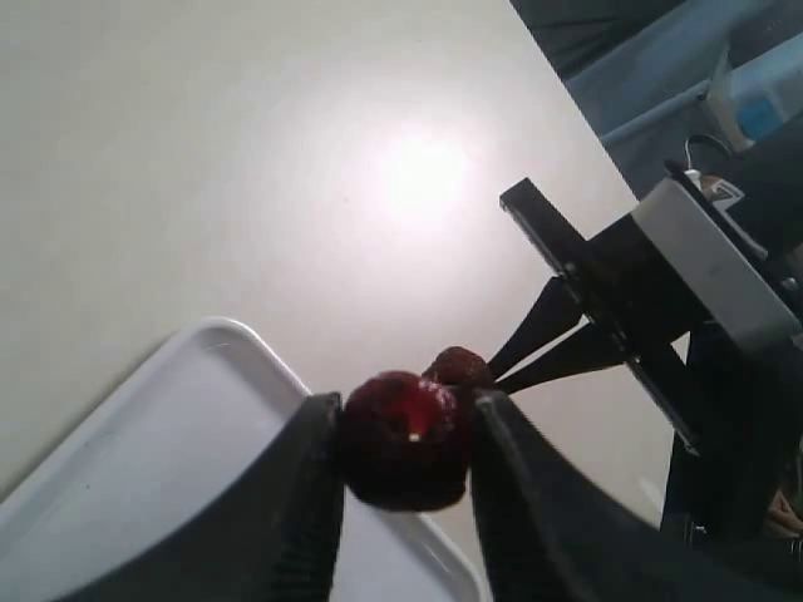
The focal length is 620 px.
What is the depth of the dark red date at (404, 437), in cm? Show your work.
Real size ≈ 2.4 cm
Opposite edges: (404, 371), (404, 509)
Size in the image = 509 - 371 = 138 px
Depth = focal length · real size / size in the image = 620 · 2.4 / 138 = 10.8 cm
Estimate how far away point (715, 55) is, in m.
1.84
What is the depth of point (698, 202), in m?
0.23
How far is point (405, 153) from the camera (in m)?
0.52
